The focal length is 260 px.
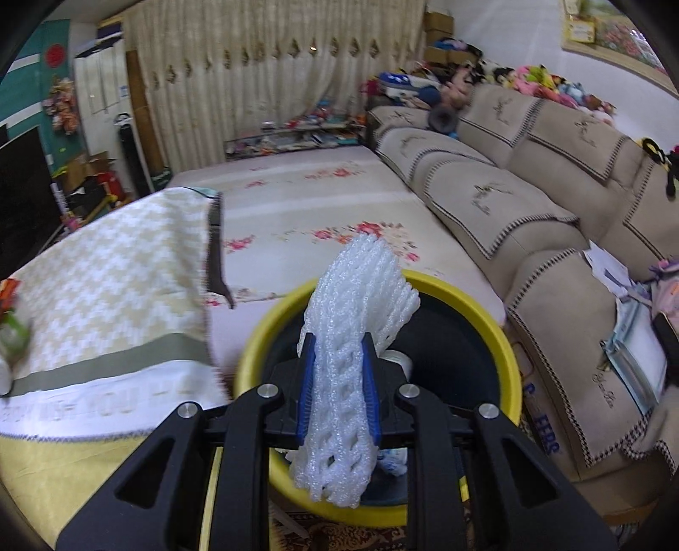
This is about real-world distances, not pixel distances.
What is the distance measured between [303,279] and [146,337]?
77.1 cm

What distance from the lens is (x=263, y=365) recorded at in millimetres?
200

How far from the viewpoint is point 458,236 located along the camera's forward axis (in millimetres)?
1030

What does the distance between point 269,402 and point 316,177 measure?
1.681 metres

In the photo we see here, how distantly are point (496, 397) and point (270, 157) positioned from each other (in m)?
2.250

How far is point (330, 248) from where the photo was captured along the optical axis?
1058mm

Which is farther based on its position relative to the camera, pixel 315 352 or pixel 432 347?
pixel 432 347

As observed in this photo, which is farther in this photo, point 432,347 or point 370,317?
point 432,347

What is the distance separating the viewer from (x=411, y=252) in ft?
3.391

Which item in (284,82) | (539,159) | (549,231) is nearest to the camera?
(549,231)

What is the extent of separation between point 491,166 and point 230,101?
7.684 feet

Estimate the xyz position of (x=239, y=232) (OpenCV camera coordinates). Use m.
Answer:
(-0.463, -0.215, 1.169)

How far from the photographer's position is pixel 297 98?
6.990 ft

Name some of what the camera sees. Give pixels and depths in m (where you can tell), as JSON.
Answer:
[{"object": "beige sofa", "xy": [551, 220], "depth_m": 0.715}, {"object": "floral mat", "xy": [305, 203], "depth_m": 1.345}, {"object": "yellow-rimmed trash bin", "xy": [479, 309], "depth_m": 0.221}, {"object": "white foam fruit net", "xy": [360, 305]}]

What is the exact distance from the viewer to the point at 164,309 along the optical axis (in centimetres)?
17.1

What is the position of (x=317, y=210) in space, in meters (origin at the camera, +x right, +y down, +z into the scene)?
(-0.096, -0.343, 1.294)

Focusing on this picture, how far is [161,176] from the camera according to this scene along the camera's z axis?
2012mm

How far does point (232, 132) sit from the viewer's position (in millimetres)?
2174
